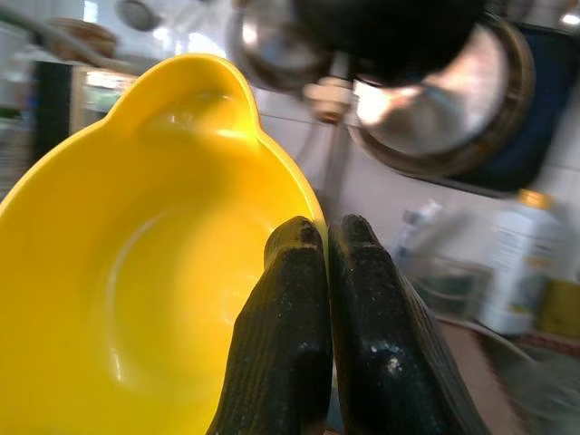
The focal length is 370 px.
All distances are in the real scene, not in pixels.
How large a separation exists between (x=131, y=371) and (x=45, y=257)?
0.055 metres

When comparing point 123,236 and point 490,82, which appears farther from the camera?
point 490,82

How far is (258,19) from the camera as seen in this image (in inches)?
21.23

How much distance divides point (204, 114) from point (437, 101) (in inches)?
19.37

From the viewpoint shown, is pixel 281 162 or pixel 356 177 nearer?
pixel 281 162

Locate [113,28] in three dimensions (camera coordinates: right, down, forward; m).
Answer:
(-0.342, -0.356, 0.705)

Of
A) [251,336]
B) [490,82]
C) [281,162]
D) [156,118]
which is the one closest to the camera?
[251,336]

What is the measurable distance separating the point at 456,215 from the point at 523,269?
0.456 feet

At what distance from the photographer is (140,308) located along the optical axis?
152 mm

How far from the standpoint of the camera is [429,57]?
0.520 m

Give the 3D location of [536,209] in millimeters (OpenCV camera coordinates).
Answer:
(369, -4, 546)

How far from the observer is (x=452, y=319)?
1.828ft

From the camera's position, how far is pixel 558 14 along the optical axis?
57.1cm

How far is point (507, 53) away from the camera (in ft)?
1.712

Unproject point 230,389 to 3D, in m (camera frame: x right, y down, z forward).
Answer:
(-0.009, 0.027, 0.055)

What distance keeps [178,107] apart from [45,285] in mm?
85

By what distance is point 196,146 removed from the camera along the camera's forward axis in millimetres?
148

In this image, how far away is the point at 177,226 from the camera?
0.158m

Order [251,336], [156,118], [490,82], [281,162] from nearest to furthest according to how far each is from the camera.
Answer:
1. [251,336]
2. [281,162]
3. [156,118]
4. [490,82]

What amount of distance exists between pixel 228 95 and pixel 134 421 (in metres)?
0.123

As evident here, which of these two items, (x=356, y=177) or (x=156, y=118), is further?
(x=356, y=177)

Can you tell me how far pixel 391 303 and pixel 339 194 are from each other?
622mm

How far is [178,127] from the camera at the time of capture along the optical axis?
14.6cm
